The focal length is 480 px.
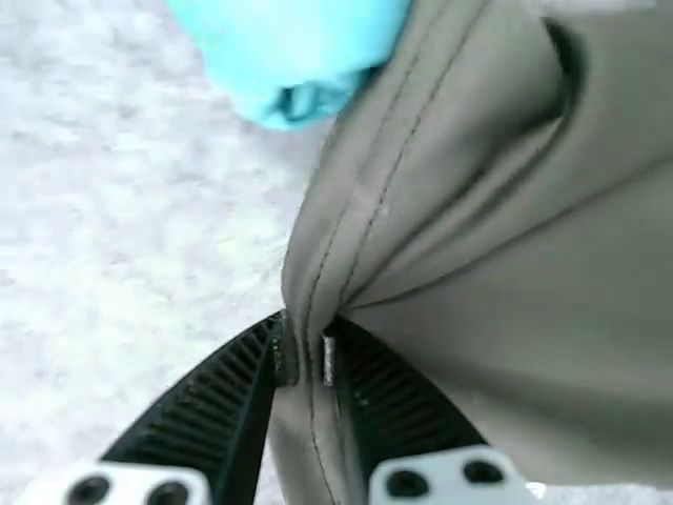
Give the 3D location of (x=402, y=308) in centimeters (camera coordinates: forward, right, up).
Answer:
(13.6, 2.3, -1.7)

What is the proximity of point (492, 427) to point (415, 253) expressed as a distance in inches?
2.57

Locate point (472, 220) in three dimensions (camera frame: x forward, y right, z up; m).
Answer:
(0.121, 0.038, 0.007)

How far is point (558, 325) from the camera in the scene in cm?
13.5

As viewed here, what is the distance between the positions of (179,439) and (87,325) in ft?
0.282

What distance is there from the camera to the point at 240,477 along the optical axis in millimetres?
86

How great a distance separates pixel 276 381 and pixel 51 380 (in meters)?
0.095

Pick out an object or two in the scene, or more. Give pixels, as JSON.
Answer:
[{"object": "olive shirt", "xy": [505, 242]}, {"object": "light blue shirt", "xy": [296, 54]}]

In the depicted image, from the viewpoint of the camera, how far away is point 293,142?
13.0 cm

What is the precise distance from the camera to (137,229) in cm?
14.1

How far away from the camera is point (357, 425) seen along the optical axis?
8.8 cm

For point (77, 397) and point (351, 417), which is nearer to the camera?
point (351, 417)

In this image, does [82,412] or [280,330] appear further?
[82,412]

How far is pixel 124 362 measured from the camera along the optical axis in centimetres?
15.9

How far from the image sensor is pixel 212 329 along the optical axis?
0.152m

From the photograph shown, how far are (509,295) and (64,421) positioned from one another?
15.5cm

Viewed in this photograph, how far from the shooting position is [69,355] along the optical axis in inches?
6.26
